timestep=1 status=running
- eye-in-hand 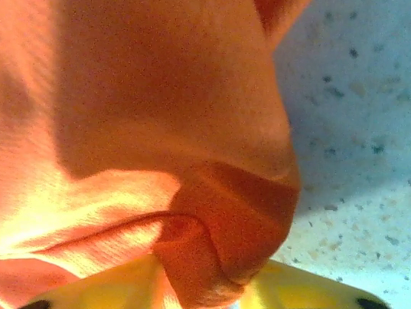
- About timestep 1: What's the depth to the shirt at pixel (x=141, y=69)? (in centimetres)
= 7
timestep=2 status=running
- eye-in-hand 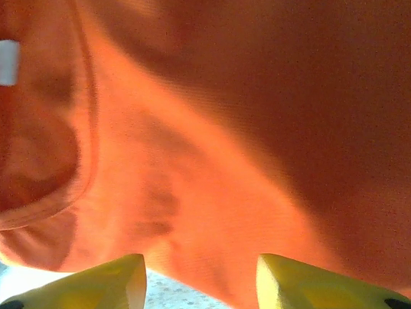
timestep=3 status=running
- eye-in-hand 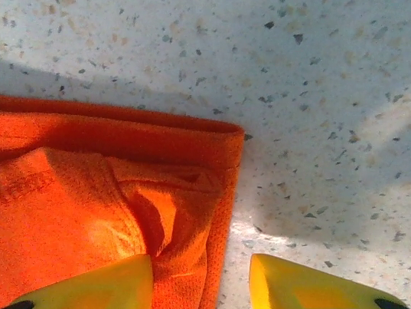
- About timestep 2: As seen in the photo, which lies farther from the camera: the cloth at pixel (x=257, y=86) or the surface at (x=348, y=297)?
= cloth at pixel (x=257, y=86)
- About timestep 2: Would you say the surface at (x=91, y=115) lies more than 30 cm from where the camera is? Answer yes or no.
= No.
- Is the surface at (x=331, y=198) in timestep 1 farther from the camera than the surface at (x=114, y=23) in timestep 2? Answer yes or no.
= No.
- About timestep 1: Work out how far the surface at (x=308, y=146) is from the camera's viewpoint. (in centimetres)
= 8
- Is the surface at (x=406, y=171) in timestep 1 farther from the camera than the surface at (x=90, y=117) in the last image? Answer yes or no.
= No.
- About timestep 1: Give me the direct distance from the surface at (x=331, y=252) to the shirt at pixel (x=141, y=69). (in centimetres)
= 8
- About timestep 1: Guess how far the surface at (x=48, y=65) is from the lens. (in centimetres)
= 8
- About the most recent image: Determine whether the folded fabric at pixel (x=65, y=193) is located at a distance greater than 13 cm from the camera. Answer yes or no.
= No.
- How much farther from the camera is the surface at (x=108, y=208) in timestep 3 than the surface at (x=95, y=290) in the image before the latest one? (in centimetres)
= 3
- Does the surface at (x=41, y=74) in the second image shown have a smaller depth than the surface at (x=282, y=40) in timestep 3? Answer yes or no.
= No.
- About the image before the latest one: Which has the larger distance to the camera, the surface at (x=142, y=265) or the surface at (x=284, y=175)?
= surface at (x=284, y=175)
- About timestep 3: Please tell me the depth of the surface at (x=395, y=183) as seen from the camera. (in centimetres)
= 9
